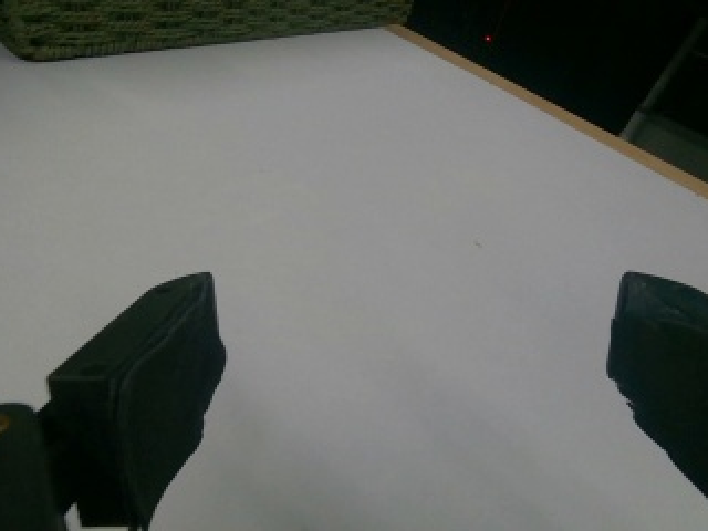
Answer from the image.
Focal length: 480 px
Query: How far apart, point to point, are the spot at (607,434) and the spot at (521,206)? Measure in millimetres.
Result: 150mm.
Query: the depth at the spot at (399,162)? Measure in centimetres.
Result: 30cm.
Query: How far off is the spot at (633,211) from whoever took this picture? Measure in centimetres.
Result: 33cm.
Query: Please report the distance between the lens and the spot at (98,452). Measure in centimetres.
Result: 6cm.
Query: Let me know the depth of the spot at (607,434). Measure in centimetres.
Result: 18cm.
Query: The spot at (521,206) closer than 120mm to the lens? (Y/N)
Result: N.
